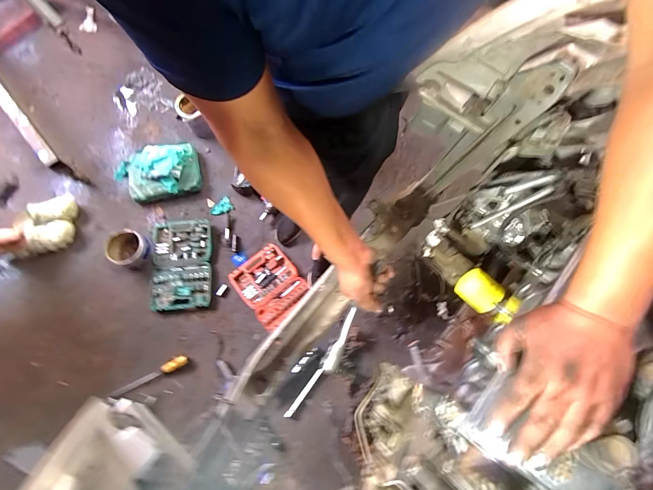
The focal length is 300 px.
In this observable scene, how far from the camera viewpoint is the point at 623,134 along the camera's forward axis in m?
0.258

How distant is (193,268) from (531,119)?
4.185 feet

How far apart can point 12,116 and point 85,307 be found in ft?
3.084

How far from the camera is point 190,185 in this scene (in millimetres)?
1431

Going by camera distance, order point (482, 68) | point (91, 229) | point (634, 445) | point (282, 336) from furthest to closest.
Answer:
point (91, 229) → point (282, 336) → point (482, 68) → point (634, 445)

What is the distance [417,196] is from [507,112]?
0.364m

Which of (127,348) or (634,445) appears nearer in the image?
(634,445)

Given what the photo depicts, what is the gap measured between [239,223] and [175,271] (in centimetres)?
34.7

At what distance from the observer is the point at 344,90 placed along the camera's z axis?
43.7cm

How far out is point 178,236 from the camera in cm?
135.8

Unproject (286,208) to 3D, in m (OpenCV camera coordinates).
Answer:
(-0.061, -0.056, 0.457)

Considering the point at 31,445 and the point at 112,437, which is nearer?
the point at 112,437

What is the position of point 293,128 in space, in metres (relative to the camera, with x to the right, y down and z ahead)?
(-0.046, -0.166, 0.430)

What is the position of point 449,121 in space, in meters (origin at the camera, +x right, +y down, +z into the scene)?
(0.284, -0.286, 0.697)

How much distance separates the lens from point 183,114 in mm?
1447

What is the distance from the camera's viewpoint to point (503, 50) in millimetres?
512

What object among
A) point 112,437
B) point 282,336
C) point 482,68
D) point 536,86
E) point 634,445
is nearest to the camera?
point 634,445

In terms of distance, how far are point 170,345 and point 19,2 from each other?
2129mm

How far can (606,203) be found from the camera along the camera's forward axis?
0.288 m

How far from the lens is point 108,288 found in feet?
4.199

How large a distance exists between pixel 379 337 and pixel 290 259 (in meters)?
0.512

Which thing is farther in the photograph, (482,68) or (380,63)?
(482,68)

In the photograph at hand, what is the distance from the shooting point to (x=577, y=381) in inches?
12.08
